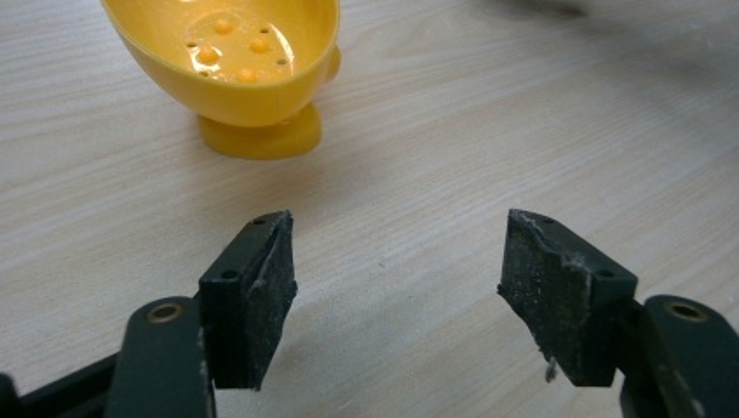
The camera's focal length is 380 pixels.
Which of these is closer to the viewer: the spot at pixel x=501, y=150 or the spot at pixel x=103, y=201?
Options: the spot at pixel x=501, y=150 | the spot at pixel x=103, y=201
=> the spot at pixel x=103, y=201
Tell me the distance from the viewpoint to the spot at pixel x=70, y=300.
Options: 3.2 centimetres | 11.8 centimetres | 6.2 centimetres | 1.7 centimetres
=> 11.8 centimetres
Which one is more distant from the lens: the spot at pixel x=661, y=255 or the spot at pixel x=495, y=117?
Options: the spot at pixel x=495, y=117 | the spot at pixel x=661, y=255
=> the spot at pixel x=495, y=117
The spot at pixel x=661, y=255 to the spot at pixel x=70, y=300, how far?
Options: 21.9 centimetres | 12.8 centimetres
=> 21.9 centimetres
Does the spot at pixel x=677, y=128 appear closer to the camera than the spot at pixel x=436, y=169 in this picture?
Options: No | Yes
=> No
